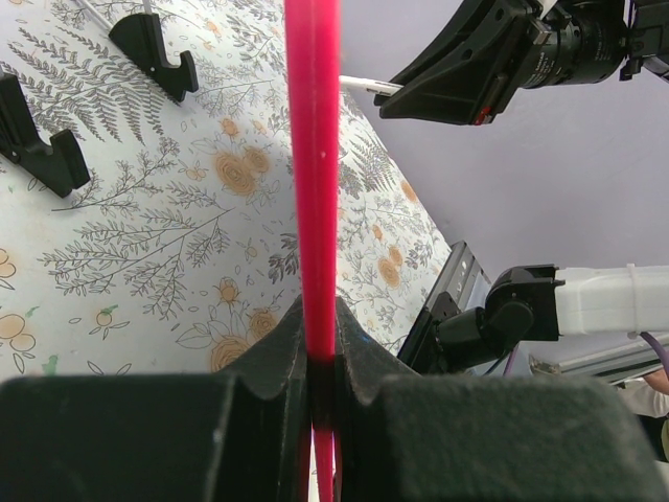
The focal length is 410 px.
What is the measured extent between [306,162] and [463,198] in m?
0.690

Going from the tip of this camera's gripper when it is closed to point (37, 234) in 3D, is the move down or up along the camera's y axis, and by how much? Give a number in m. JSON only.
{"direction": "up", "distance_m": 0.029}

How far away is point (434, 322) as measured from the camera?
19.73 inches

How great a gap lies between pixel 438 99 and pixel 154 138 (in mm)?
231

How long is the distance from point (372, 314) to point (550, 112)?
431mm

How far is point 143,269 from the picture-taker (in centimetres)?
25.6

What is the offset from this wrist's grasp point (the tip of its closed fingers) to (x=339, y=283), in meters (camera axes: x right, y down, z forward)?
(0.014, 0.010, 0.254)

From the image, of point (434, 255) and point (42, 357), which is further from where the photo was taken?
point (434, 255)

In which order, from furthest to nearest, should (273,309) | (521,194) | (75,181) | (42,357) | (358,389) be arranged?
(521,194) → (273,309) → (75,181) → (42,357) → (358,389)

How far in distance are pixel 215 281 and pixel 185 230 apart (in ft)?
0.141

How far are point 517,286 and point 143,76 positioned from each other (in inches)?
15.34

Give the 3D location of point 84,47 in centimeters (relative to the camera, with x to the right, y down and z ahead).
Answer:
(-17.9, -15.4, 30.0)

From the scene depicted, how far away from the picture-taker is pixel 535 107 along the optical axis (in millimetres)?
606

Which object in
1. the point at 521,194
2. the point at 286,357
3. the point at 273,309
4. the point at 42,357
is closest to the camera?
the point at 286,357

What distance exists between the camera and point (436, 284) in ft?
1.876

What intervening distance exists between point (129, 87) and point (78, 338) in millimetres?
204

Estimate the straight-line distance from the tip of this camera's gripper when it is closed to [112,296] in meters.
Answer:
0.148

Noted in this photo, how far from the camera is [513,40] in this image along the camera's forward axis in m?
0.300

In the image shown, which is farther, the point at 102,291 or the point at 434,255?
the point at 434,255

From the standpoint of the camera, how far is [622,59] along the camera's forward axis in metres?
0.339

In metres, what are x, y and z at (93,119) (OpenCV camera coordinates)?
(-0.160, -0.093, 0.279)

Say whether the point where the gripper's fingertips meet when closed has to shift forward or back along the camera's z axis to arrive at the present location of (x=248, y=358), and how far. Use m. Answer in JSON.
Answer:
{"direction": "back", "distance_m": 0.060}

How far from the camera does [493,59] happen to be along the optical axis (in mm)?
310

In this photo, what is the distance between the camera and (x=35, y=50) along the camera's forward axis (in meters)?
0.268

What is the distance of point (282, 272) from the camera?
13.77 inches

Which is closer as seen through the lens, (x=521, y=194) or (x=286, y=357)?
(x=286, y=357)

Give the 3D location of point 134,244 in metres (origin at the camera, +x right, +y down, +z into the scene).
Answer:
(-0.122, -0.007, 0.259)
